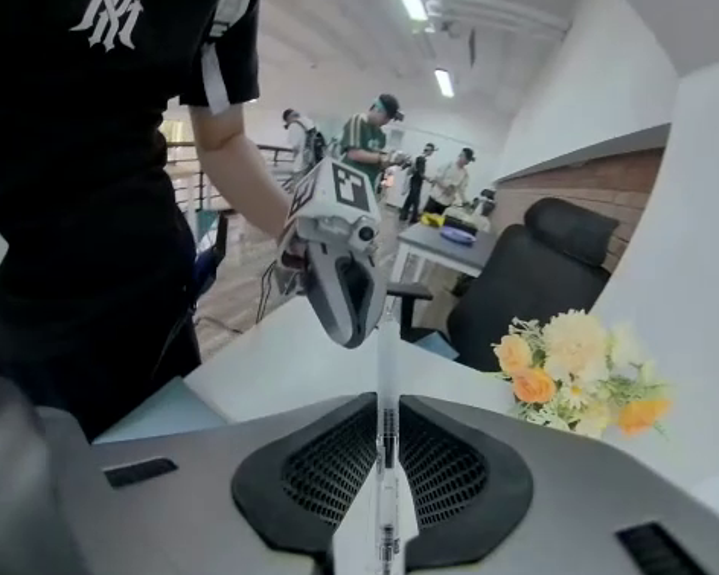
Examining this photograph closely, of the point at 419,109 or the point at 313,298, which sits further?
the point at 419,109

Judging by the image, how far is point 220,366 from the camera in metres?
0.329

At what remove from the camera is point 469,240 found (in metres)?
1.294

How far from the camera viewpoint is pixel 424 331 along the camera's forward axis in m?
1.003

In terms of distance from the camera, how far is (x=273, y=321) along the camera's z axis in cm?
44.0

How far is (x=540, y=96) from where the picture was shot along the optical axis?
4.829 feet

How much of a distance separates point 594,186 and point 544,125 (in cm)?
108.4

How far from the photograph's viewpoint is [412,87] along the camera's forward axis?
3.523 metres

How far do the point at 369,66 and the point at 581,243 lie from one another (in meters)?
5.092

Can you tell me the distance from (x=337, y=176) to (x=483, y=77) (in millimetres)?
4387

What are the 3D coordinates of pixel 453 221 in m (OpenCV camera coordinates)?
(0.642, -0.456, 1.464)

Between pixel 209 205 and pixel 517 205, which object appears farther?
pixel 209 205

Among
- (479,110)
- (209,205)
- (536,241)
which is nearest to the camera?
(536,241)

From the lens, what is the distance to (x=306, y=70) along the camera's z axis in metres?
3.491

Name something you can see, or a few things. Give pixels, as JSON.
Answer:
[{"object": "slim clear pen", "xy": [387, 462]}]

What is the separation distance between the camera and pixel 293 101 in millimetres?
3861

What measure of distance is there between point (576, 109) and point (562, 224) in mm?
876

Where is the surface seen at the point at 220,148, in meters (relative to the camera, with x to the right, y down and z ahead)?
(-0.227, -0.216, 0.309)
